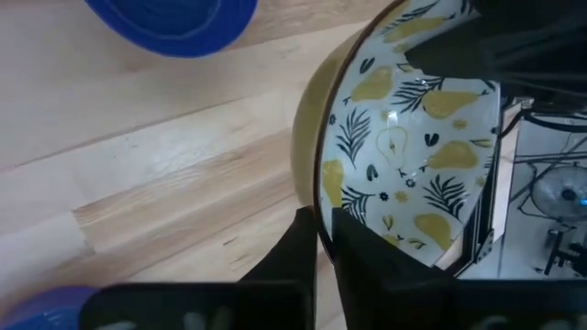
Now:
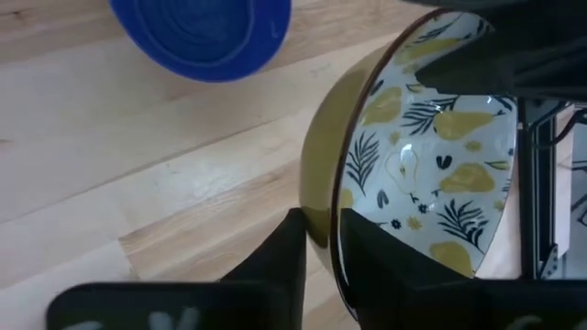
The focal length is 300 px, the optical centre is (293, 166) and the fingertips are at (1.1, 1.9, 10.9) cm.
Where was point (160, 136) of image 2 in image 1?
[119, 108]
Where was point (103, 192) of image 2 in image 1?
[54, 163]
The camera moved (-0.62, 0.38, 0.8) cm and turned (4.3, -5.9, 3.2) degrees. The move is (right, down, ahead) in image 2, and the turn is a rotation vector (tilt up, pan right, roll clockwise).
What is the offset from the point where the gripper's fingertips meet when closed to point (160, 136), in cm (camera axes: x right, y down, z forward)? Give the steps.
In image 1: (119, 108)
Lens distortion: small
With the camera's turn undone = (119, 108) rotated by (-4.3, 5.9, -3.2) degrees = (157, 142)
Shift in y = 142 − 136 = 6 px, too small to triangulate
Depth by eye ≈ 22.9 cm
Right of the camera = (x − centre x) × depth / focal length = (160 − 293) × 22.9 / 300 = -10.2 cm
Down from the camera = (y − centre y) × depth / focal length = (136 − 166) × 22.9 / 300 = -2.3 cm
Offset = (right, down, depth) − fingertips = (-10.2, -2.3, 22.9) − (1.1, 1.9, 10.9) = (-11.3, -4.2, 12.0) cm
If I closed now, would that point be between the fingertips? no
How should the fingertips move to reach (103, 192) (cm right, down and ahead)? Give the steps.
In image 1: (54, 163)
Lens distortion: small
With the camera's turn undone = (54, 163) rotated by (-4.3, 5.9, -3.2) degrees = (101, 197)
Shift in y = 197 − 192 = 5 px, too small to triangulate
Depth by eye ≈ 21.5 cm
Right of the camera ≈ -13.8 cm
Down from the camera ≈ 1.9 cm
Offset = (right, down, depth) − fingertips = (-13.8, 1.9, 21.5) − (1.1, 1.9, 10.9) = (-14.9, 0.0, 10.6) cm
If I closed now, would that point be between the fingertips? no
